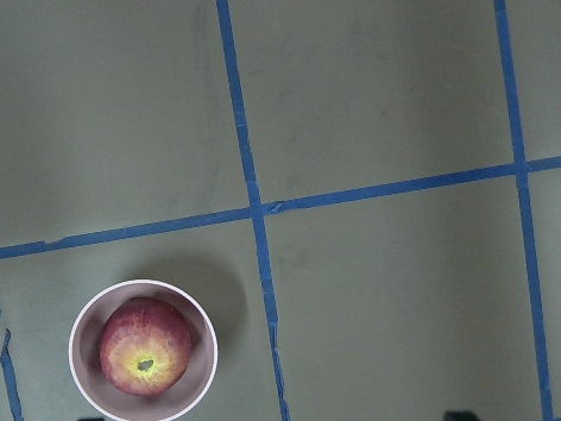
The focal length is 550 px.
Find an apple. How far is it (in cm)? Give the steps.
Position in the image: (144, 349)
Edges: (136, 395), (155, 299)
Apparent size = sqrt((155 - 136)**2 + (395 - 299)**2) = 98 px
True size ~ 7.9 cm
Depth = focal length * true size / apparent size = 550 * 7.9 / 98 = 44.3 cm
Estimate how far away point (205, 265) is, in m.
0.49
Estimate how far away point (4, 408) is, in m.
0.50
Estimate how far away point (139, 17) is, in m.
0.48
